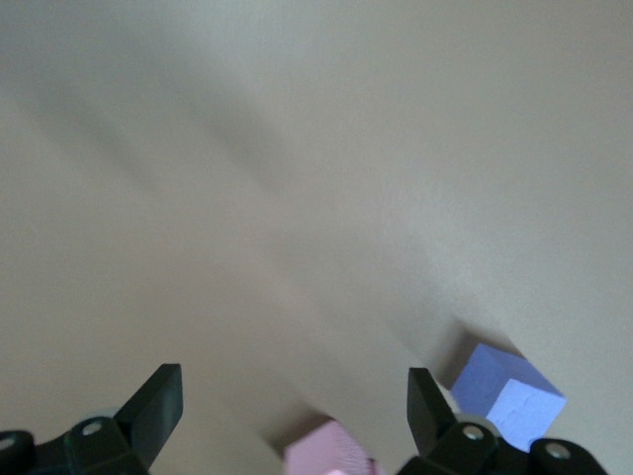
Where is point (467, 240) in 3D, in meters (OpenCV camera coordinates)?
(0.133, -0.001, 0.344)

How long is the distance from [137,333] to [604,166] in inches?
17.57

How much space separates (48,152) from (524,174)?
0.40m

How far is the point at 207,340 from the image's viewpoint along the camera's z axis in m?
0.36

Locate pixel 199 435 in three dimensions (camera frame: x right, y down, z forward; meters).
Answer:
(-0.125, 0.201, 0.394)

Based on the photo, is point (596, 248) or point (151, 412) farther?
point (596, 248)

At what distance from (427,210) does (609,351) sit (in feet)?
0.80

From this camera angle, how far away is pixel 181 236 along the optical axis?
33.4 centimetres

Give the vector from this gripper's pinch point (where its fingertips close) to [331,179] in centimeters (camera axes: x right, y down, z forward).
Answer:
(2.1, -11.5, 16.1)

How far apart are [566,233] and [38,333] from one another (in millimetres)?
497

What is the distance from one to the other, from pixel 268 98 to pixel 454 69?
15.0 centimetres

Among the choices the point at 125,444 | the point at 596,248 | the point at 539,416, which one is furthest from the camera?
the point at 596,248

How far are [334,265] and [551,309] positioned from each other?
215 mm

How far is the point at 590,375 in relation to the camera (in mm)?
389

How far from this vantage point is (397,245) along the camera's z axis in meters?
0.34

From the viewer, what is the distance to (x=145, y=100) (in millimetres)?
302

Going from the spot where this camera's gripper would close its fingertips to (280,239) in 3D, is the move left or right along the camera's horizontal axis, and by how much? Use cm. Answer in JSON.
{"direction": "left", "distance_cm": 2.4}

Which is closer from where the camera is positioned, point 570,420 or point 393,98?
point 393,98

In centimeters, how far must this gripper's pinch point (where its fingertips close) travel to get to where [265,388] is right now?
23.6

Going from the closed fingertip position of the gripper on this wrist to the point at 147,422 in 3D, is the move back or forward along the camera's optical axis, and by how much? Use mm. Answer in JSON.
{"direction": "back", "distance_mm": 44}

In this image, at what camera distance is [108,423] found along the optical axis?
0.11m

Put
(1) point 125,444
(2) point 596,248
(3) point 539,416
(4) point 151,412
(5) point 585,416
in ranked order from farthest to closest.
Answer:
(5) point 585,416, (2) point 596,248, (3) point 539,416, (4) point 151,412, (1) point 125,444

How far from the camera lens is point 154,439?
0.414ft

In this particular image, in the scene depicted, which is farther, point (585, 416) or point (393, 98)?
point (585, 416)

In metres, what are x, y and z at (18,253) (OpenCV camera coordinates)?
(-0.265, 0.011, 0.334)

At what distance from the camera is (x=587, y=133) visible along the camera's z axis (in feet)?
1.05

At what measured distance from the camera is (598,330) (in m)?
0.37
